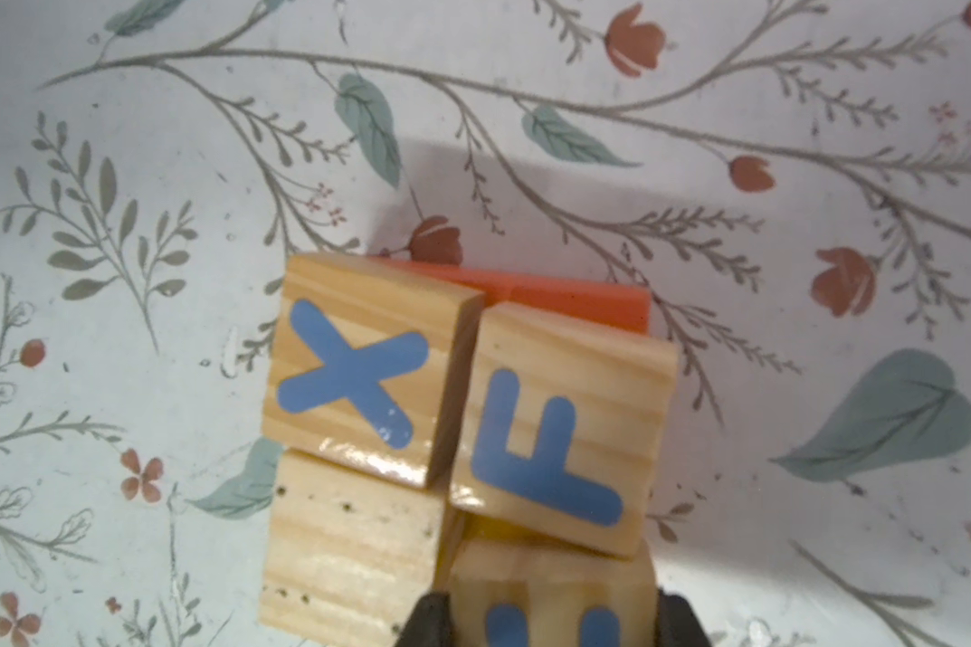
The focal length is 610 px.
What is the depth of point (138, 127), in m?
0.13
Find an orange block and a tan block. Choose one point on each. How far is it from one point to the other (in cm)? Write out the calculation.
Orange block: at (629, 301), depth ≈ 10.3 cm
Tan block: at (376, 305), depth ≈ 9.5 cm
Gap across the image ≈ 4.0 cm
Depth gap = 10.3 − 9.5 = 0.8 cm
Distance = √(gap across the image² + depth gap²) = √(4.0² + 0.8²) = 4.1 cm
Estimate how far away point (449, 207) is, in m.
0.12
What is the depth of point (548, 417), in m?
0.09
